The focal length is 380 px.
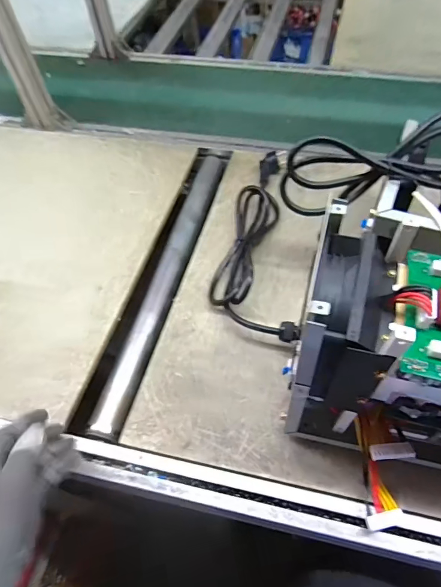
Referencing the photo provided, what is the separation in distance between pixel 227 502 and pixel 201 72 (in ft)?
3.451

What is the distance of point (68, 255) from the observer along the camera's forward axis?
0.656 metres

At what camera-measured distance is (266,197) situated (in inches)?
26.66

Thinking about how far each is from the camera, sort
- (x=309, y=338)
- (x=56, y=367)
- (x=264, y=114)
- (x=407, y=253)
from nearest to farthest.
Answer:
(x=309, y=338), (x=407, y=253), (x=56, y=367), (x=264, y=114)

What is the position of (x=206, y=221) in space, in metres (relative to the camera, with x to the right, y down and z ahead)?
(-0.022, -0.119, 0.683)

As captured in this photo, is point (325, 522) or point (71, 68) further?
point (71, 68)

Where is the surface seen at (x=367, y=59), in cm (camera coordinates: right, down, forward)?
(37.6, -58.3, 103.5)

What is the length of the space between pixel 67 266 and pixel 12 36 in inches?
17.74

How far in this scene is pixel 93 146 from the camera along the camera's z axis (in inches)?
33.36

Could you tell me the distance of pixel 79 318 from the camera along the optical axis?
0.571 m

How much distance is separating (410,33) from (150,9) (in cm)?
92.0

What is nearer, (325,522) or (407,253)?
(407,253)

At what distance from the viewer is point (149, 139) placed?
0.861 m

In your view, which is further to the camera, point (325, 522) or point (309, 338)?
point (325, 522)

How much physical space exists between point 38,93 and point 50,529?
0.890m

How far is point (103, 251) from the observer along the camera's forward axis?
65.2 centimetres

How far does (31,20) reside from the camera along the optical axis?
132.0 cm

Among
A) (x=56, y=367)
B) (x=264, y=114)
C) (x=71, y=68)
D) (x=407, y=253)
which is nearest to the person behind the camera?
(x=407, y=253)

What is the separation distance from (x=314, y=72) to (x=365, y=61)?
0.146 metres

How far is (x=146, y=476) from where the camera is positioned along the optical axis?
1.408ft

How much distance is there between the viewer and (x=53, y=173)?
2.601 feet

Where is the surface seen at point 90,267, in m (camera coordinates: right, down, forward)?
(-0.205, -0.036, 0.631)

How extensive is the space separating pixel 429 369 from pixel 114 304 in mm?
444
